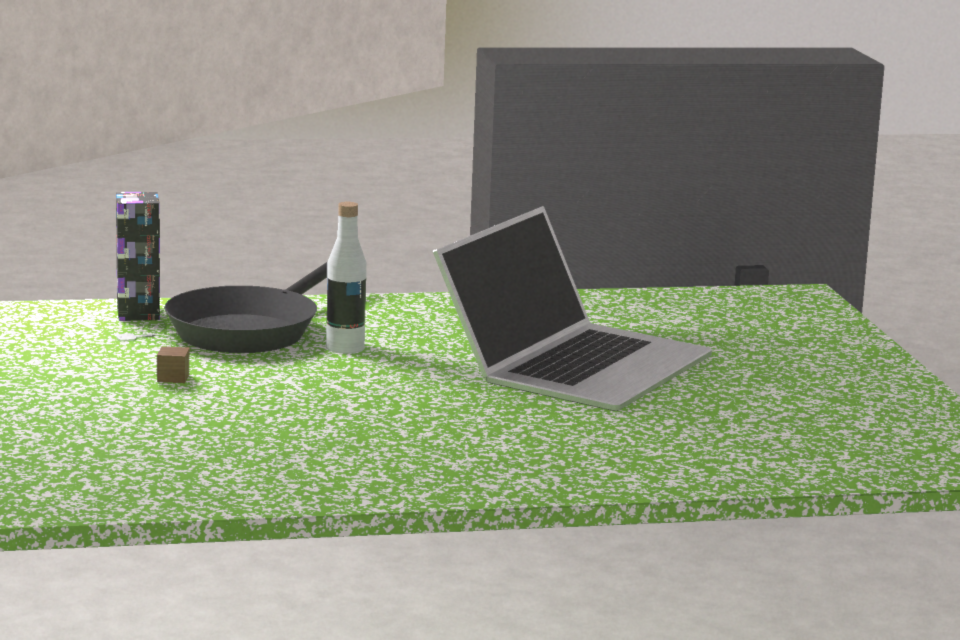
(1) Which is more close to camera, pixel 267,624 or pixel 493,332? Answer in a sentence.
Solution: Checking pixel 267,624 against pixel 493,332, the one with less depth is pixel 493,332.
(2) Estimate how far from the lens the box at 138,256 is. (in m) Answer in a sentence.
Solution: The range from the camera to the box at 138,256 is 3.63 m.
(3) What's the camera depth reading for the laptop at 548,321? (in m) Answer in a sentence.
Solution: Seen from the camera, the laptop at 548,321 lies at a depth of 3.60 m.
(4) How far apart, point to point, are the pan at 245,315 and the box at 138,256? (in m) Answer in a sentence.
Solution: The actual distance between the pan at 245,315 and the box at 138,256 is close to 0.20 m.
